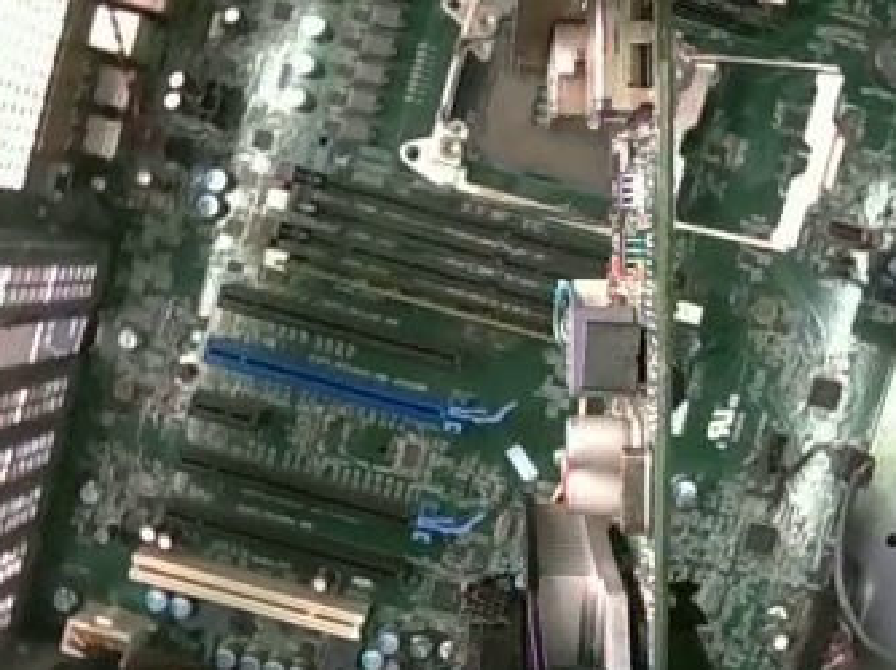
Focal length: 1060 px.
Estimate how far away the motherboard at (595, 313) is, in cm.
37.9
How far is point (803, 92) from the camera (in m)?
0.380
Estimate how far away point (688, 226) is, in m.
0.353
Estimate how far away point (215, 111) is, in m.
0.375
